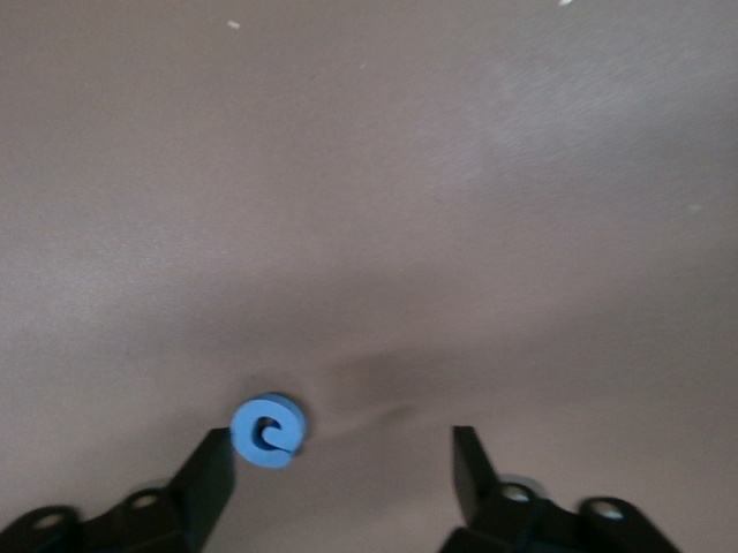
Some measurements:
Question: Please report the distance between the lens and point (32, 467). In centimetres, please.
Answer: Approximately 21.4 cm.

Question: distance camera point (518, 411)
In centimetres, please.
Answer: The depth is 19.6 cm.

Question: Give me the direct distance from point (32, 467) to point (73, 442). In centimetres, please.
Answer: Best guess: 2.5 cm.

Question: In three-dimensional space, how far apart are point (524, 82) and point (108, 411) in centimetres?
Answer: Somewhere around 23.5 cm.

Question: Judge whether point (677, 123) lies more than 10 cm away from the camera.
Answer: yes

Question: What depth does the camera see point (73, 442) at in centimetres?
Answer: Maybe 21.1 cm.

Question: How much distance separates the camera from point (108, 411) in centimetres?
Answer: It's 20.8 cm away.

